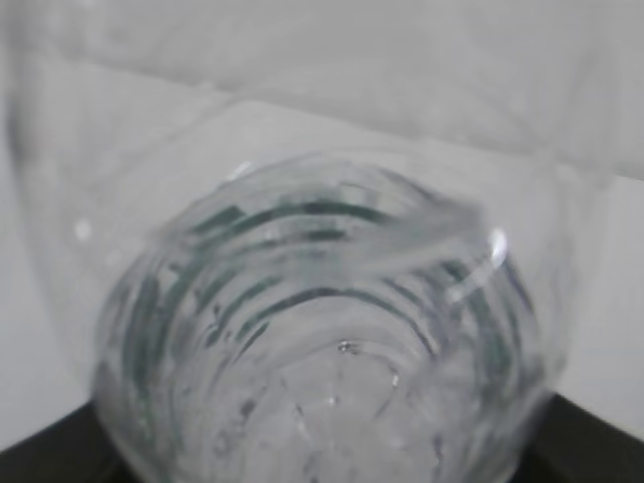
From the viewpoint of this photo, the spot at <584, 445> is sixty-six millimetres away.
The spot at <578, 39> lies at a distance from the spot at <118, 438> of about three hundred eighty-eight millimetres.
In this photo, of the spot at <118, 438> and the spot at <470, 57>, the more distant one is the spot at <470, 57>.
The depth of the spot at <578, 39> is three hundred fifty-five millimetres.
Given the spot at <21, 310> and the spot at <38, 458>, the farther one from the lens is the spot at <21, 310>.
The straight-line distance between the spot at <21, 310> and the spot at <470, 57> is three hundred forty-seven millimetres.
